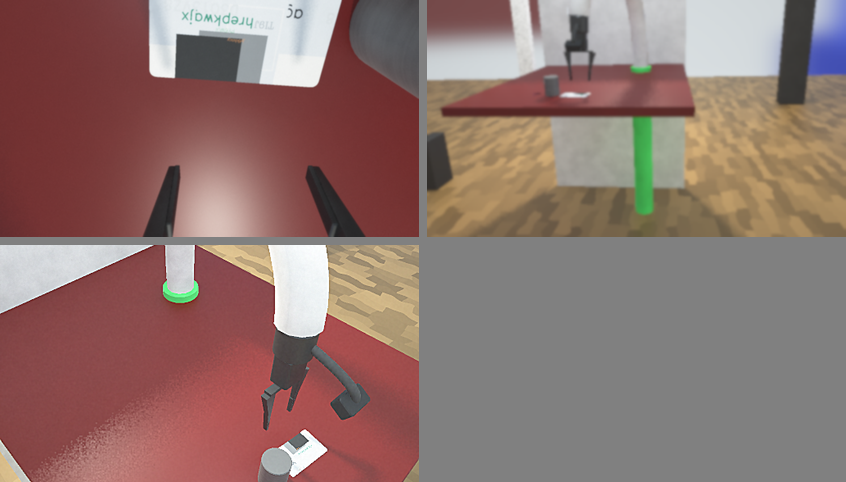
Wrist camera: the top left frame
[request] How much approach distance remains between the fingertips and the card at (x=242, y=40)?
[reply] 3.6cm.
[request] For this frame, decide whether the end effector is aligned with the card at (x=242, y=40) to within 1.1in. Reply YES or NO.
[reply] NO.
